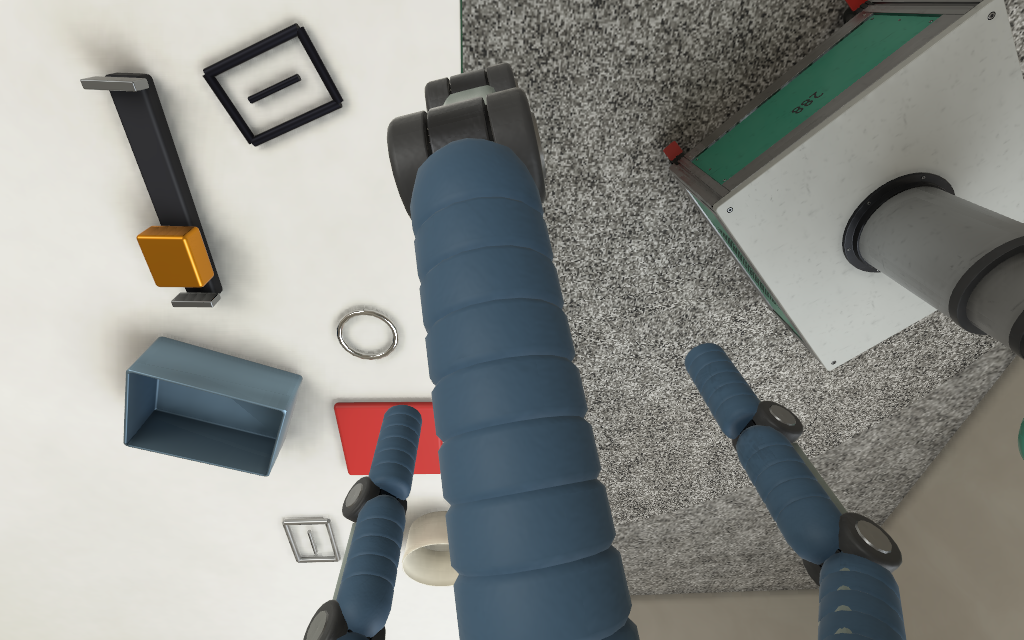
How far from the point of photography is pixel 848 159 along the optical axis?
32.52 inches

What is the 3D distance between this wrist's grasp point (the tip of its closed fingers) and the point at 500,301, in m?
0.130

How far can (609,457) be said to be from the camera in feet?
5.605

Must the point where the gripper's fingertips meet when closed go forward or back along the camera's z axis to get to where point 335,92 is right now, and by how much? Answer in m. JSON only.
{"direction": "forward", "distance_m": 0.155}

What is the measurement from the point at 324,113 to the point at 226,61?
2.58 inches

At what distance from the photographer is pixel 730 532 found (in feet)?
6.619

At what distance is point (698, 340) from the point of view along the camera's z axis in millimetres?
1436

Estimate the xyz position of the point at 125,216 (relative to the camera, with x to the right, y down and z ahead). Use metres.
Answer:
(-0.305, -0.082, 0.376)

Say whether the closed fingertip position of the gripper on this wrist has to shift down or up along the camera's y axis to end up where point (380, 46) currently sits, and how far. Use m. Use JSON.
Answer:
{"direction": "up", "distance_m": 0.183}

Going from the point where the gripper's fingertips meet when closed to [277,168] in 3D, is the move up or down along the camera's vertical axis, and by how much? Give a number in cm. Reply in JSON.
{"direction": "up", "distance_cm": 11.3}

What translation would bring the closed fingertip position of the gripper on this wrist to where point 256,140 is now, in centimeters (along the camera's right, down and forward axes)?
(-19.2, -12.8, 16.8)

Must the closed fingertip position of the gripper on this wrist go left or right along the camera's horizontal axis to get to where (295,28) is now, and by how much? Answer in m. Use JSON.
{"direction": "left", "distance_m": 0.147}

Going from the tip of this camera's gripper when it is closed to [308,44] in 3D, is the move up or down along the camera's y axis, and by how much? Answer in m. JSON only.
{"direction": "up", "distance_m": 0.179}

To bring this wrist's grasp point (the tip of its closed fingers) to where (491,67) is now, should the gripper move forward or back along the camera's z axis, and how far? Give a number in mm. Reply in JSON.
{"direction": "back", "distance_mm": 82}

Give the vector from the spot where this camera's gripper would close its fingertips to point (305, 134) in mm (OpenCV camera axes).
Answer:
(-159, -134, 174)

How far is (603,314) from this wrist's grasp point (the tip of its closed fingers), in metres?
1.215

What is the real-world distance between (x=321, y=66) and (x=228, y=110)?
0.074 meters

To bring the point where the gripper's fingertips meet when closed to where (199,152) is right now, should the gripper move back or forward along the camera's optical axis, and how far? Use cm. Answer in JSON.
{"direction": "forward", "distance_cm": 17.7}

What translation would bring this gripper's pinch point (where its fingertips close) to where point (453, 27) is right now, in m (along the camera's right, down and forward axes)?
(-0.047, -0.193, 0.142)

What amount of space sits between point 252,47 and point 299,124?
51 millimetres
